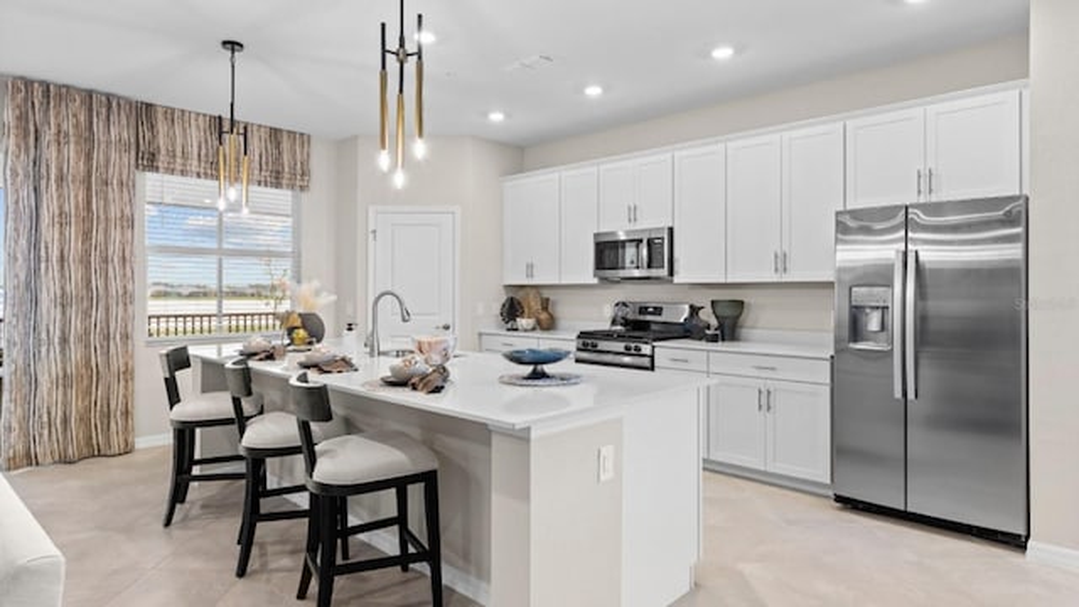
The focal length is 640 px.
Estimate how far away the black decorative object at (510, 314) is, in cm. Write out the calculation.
Opposite edges: (512, 295), (512, 329)
True span ≈ 33.9 cm
Span in the image = 329 − 295 = 34 px
Depth = focal length × true span ÷ span in the image = 640 × 33.9 ÷ 34 = 638.1 cm
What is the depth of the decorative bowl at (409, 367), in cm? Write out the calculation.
Opposite edges: (389, 376), (426, 361)
True span ≈ 15.4 cm
Span in the image = √((426 − 389)² + (376 − 361)²) = 40 px
Depth = focal length × true span ÷ span in the image = 640 × 15.4 ÷ 40 = 246.4 cm
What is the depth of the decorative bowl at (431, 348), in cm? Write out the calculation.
Opposite edges: (413, 349), (454, 349)
True span ≈ 16.9 cm
Span in the image = 454 − 413 = 41 px
Depth = focal length × true span ÷ span in the image = 640 × 16.9 ÷ 41 = 263.8 cm
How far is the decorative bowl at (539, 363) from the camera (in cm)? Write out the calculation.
Opposite edges: (502, 354), (570, 354)
True span ≈ 27.3 cm
Span in the image = 570 − 502 = 68 px
Depth = focal length × true span ÷ span in the image = 640 × 27.3 ÷ 68 = 256.9 cm
